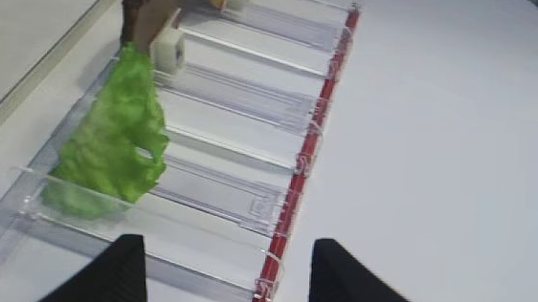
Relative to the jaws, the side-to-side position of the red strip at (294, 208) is 4.6 centimetres right.
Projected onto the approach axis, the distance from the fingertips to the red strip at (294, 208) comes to 20.1 centimetres.
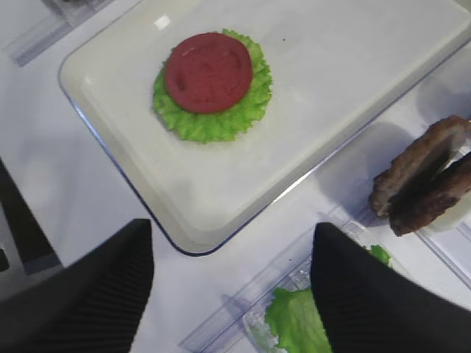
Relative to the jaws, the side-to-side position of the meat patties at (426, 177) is 13.5 centimetres right.
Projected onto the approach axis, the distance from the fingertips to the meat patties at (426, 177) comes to 12.9 centimetres.
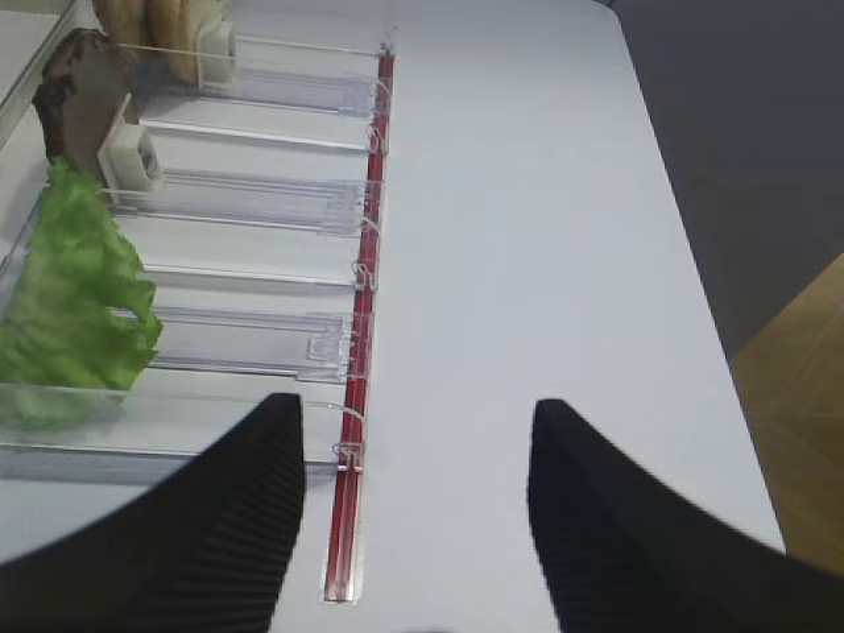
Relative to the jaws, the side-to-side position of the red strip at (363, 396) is 3.0 centimetres left.
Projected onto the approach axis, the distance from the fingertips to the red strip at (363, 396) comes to 17.6 centimetres.
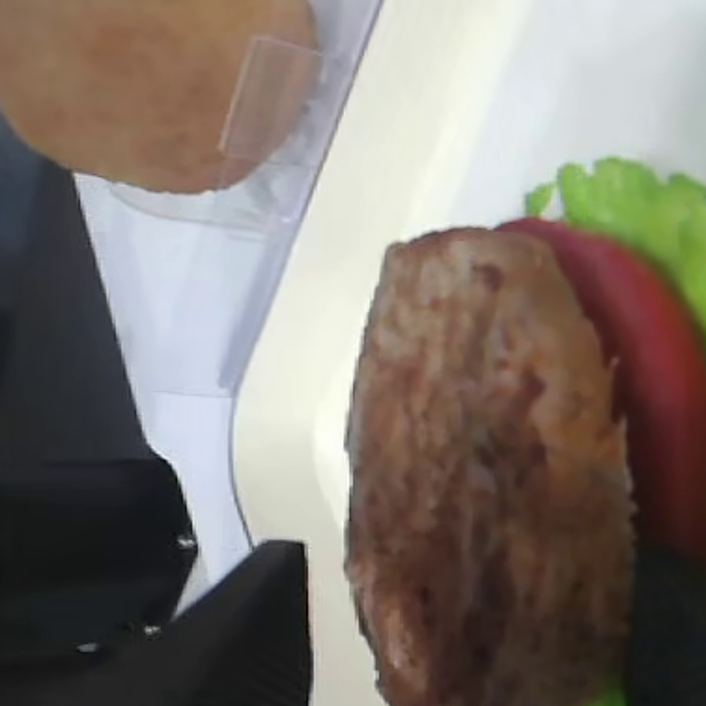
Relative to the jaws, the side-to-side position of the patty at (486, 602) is 0.1 centimetres right.
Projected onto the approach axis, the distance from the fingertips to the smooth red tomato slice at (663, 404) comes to 1.7 centimetres.
